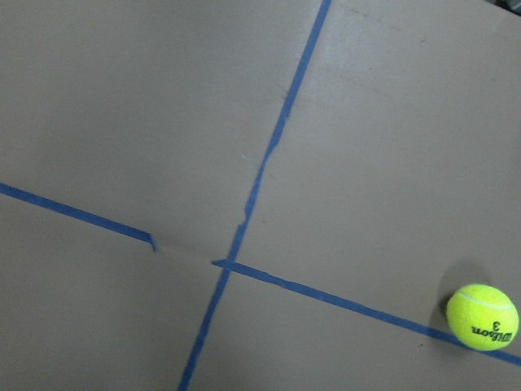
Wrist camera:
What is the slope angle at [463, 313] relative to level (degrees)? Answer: 75
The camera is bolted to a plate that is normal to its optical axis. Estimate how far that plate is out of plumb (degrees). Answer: 83
